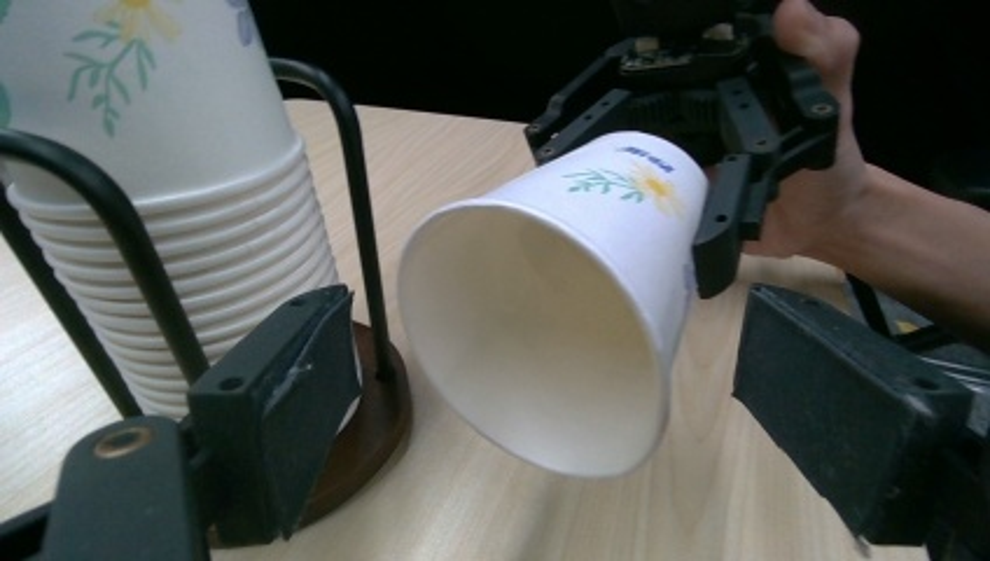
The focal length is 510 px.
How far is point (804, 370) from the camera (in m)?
0.07
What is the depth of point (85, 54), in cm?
10.1
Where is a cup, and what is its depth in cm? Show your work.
Position in the image: (561, 384)
Opposite edges: (509, 451), (575, 150)
Size in pixels = sqrt((575 - 509)^2 + (451 - 150)^2) = 308 px
Real size ≈ 7.8 cm
Distance from the camera = focal length * real size / size in pixels = 510 * 7.8 / 308 = 12.9 cm
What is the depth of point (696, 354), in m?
0.24
